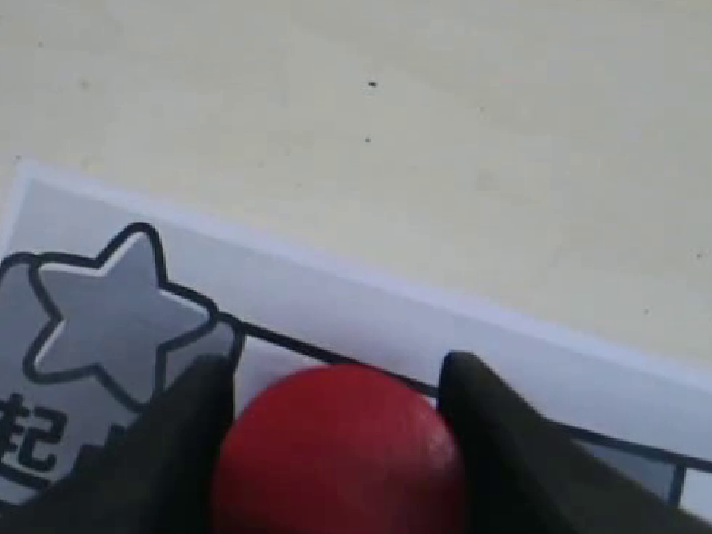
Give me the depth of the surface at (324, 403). 9.9 cm
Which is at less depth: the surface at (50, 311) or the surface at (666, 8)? the surface at (50, 311)
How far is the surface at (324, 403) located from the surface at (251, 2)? 10.4 cm
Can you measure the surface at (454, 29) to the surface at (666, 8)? 4.9 cm
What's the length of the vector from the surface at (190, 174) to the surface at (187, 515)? 8.6 cm
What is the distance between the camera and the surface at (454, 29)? 16.6 cm
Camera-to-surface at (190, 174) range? 15.5 cm
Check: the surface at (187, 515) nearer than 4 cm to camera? no
